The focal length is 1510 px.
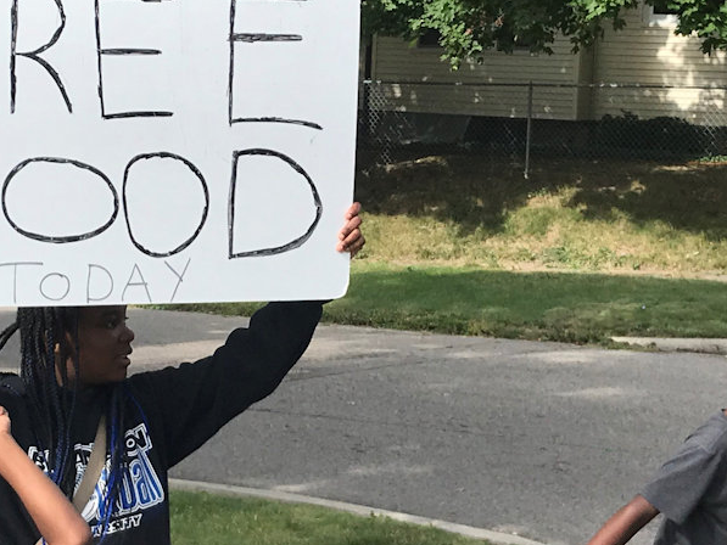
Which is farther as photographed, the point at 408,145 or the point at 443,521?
the point at 408,145

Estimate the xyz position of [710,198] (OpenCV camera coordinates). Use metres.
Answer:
(4.78, -1.01, 21.02)

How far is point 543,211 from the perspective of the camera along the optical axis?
21357 mm

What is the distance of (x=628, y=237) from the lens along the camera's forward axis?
1997 cm

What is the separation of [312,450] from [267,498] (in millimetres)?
1427

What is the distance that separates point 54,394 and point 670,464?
5.92ft

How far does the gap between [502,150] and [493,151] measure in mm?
350

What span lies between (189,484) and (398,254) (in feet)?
41.6

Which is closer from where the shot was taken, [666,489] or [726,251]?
[666,489]

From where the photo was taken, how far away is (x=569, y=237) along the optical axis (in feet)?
67.1

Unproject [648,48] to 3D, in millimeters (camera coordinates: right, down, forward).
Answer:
(5065, -3994, 27174)

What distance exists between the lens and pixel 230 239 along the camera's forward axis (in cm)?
272

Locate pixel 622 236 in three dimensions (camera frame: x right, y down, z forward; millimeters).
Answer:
(3409, -471, 20030)

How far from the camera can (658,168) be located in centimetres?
2310

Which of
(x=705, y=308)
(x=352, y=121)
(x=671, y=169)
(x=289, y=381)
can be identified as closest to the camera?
(x=352, y=121)

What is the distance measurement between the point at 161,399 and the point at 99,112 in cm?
62

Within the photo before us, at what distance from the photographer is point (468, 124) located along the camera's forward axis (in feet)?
90.4

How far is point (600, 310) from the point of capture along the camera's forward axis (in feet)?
47.8

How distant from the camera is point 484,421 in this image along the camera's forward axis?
990 centimetres

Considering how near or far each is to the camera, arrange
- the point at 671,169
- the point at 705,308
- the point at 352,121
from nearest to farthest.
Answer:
the point at 352,121 < the point at 705,308 < the point at 671,169

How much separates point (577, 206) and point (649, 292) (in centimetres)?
574

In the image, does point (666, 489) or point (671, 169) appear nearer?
point (666, 489)

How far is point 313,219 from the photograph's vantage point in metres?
2.77
